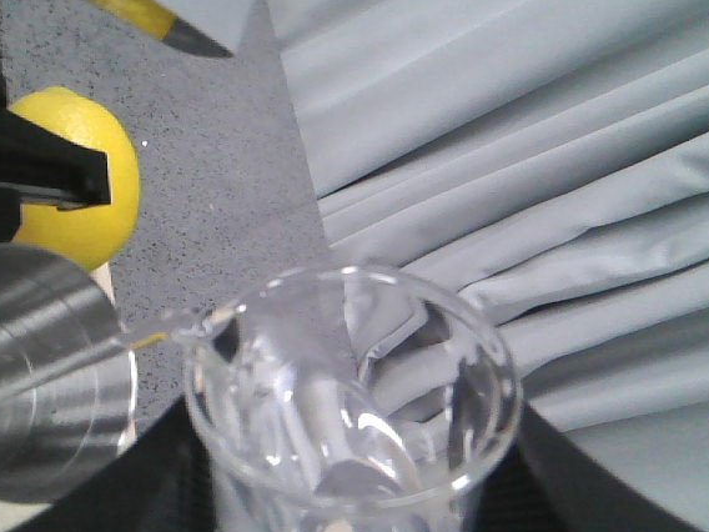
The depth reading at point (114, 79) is 17 inches.
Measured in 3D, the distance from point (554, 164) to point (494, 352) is 19 inches.
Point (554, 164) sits 22 inches from the camera.
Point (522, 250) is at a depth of 21 inches.
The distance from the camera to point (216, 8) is 5 inches.
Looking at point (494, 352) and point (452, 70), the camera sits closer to point (494, 352).
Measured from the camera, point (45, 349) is 5 inches away.
